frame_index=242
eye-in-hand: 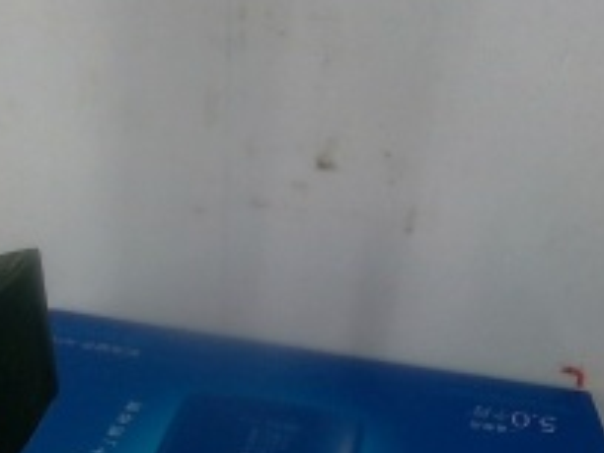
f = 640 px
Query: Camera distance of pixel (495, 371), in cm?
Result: Somewhere near 27.3 centimeters.
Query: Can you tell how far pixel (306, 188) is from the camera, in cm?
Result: Pixel (306, 188) sits about 26.0 centimeters away.
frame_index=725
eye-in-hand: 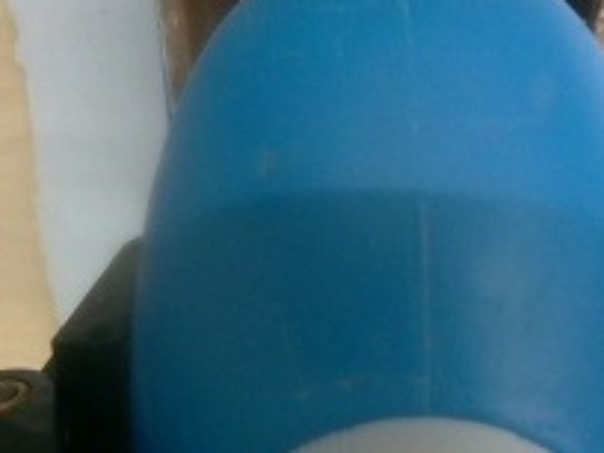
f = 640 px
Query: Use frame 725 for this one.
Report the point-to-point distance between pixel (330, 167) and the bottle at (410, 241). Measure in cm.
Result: About 1.1 centimeters apart.
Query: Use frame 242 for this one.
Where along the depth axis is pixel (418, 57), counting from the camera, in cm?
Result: 23.6 centimeters.
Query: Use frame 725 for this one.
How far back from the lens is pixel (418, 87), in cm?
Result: Looks like 7.0 centimeters.
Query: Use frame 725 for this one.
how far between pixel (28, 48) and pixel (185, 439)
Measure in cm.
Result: approx 30.2 centimeters
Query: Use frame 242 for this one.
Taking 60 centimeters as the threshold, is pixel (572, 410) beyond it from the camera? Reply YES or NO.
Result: NO.
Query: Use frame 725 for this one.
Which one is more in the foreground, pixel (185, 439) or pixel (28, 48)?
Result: Pixel (185, 439) is closer.
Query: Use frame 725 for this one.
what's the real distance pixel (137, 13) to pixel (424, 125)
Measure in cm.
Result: Somewhere around 27.1 centimeters.
